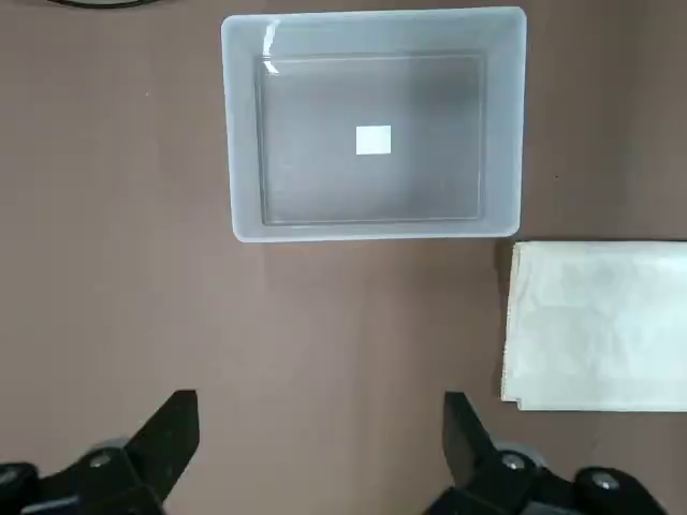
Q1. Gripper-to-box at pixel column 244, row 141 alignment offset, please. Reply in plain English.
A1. You'd go 4.7 inches left and 6.0 inches up.

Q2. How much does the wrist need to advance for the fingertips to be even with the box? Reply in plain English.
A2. 14.2 inches forward.

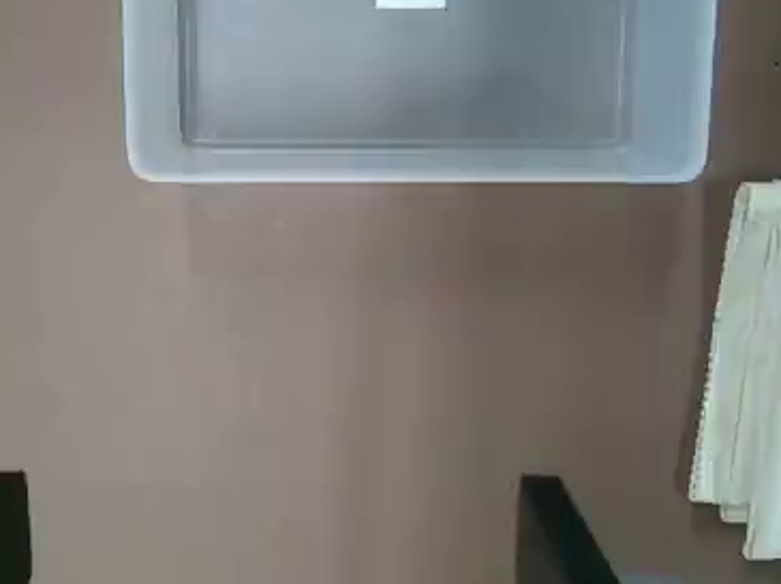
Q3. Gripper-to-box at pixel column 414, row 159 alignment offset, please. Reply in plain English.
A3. You'd go 2.3 inches right and 1.6 inches up.

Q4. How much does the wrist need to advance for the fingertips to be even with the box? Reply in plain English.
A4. 14.7 inches forward.

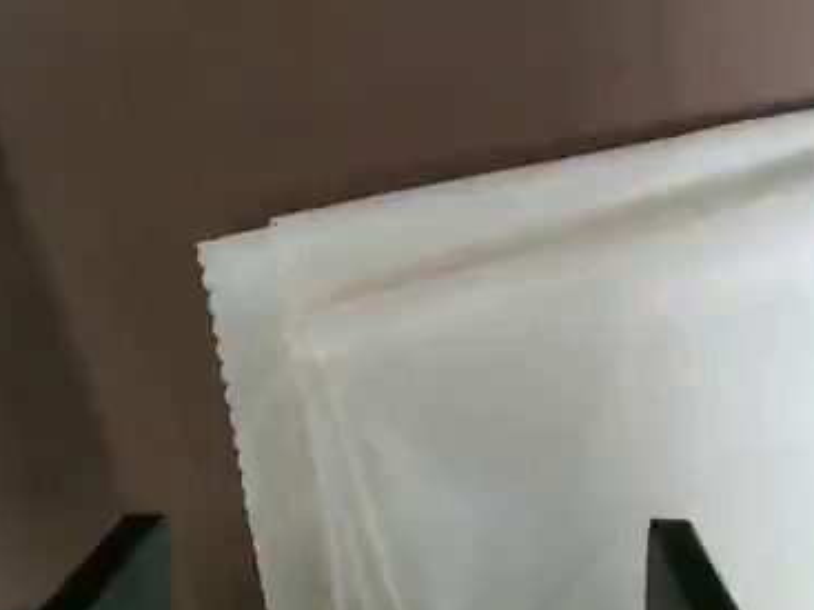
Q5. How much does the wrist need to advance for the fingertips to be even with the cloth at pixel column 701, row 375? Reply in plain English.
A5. 5.0 inches forward.

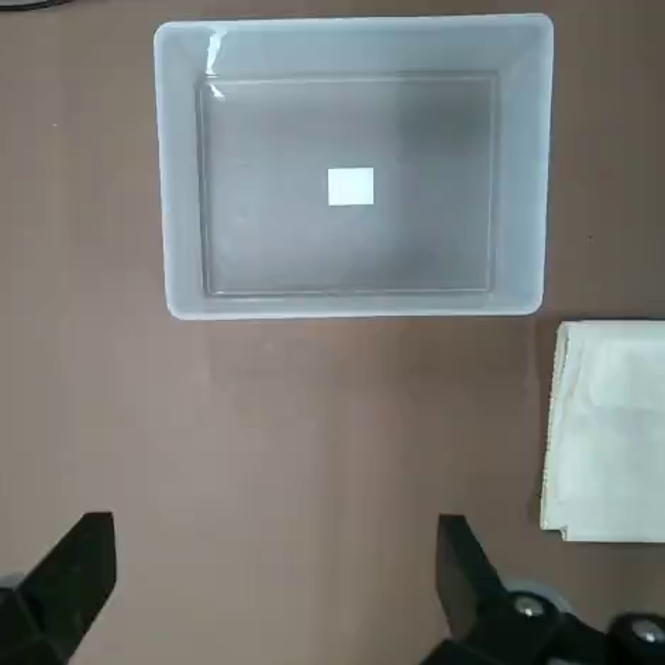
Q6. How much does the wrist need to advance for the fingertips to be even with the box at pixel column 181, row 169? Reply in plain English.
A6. 14.2 inches forward.

